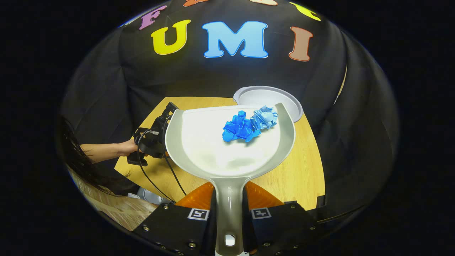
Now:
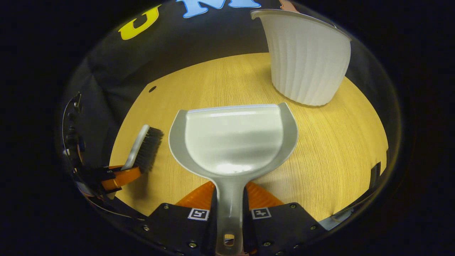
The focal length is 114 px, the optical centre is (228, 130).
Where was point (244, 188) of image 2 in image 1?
on the gripper
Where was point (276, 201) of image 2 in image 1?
on the gripper
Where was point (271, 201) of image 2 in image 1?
on the gripper
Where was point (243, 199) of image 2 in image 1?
on the gripper
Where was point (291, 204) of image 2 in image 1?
on the gripper
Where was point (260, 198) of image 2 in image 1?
on the gripper
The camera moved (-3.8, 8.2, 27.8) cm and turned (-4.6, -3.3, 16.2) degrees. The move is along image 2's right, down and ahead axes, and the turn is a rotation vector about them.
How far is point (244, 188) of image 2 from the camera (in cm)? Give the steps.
Same point in image 1: it moves with the camera, so can't triangulate
Estimated depth ≈ 10.9 cm
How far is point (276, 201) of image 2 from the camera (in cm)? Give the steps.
Same point in image 1: it moves with the camera, so can't triangulate
Estimated depth ≈ 8.2 cm
